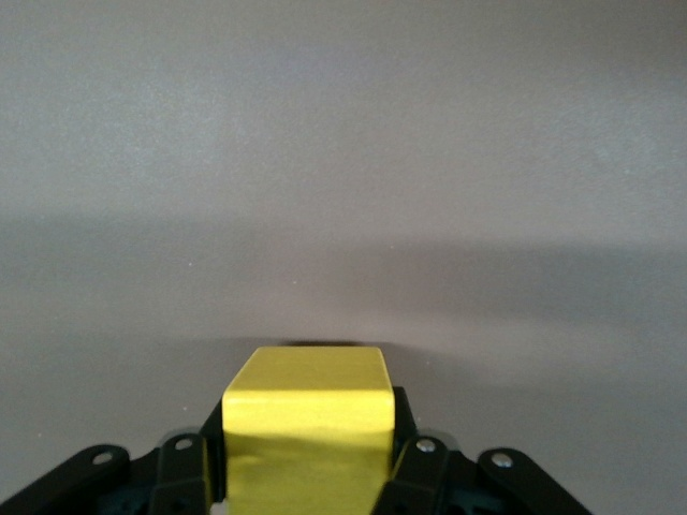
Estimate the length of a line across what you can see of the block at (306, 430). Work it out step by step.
Real span ≈ 5.0 cm
Edge pixels: (224, 430), (393, 430)
Span in pixels = 393 − 224 = 169 px
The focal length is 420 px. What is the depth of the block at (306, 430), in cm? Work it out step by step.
Depth = focal length × real span / span in pixels = 420 × 5.0 / 169 = 12.4 cm
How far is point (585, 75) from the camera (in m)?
0.156
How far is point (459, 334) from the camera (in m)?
0.174
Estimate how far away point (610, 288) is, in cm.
16.7
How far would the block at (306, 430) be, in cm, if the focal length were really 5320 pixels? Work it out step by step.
Depth = focal length × real span / span in pixels = 5320 × 5.0 / 169 = 157.4 cm
